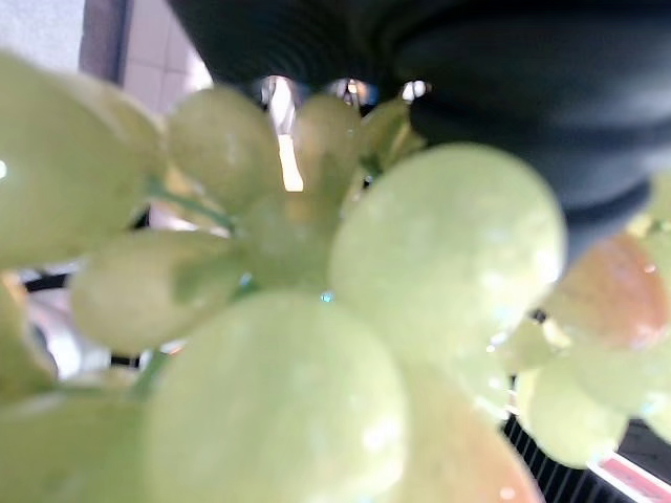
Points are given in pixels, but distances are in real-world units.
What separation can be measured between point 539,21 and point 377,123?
0.121 ft

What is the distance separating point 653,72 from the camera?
0.035m

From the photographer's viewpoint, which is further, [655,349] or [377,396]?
[655,349]

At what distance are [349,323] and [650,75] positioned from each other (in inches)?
1.91

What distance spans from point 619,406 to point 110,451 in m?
0.132

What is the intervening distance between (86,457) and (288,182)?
7.4 cm

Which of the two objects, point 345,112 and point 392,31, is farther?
point 345,112

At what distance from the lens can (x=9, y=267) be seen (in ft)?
0.176

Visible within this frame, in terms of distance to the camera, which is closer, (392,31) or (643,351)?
(392,31)

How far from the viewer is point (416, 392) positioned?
0.055 metres

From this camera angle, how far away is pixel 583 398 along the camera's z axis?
0.099 meters

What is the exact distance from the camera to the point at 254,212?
0.220 ft

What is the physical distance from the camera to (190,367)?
55mm

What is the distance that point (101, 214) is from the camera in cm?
5.7

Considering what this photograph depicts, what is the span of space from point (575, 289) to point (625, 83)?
0.172ft

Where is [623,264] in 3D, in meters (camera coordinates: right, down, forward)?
(0.064, -0.001, 0.075)

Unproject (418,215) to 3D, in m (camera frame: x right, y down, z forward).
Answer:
(0.013, -0.009, 0.054)

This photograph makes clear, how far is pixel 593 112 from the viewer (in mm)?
40

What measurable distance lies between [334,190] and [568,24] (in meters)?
0.048

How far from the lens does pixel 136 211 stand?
62mm

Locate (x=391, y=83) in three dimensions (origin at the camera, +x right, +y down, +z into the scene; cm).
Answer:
(0.9, -3.5, 6.2)
